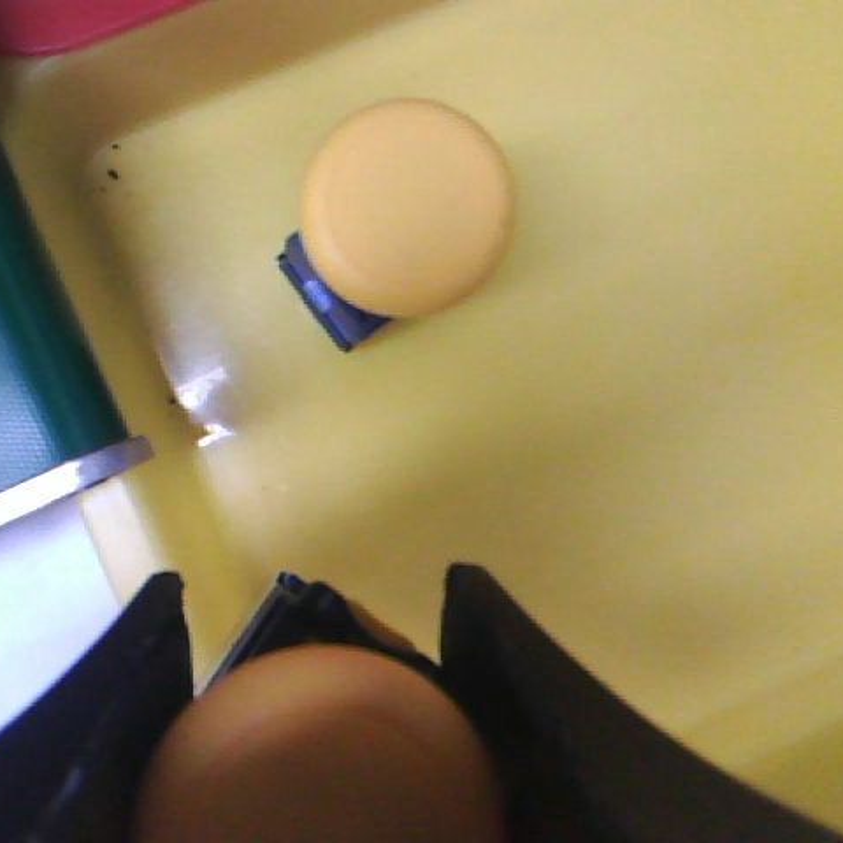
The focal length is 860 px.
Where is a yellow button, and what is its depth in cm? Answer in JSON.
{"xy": [410, 185], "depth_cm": 15.4}
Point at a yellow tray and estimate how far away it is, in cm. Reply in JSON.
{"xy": [636, 429], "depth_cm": 23.1}
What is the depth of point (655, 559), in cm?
23.0
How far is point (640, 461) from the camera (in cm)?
23.1
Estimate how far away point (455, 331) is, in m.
0.231
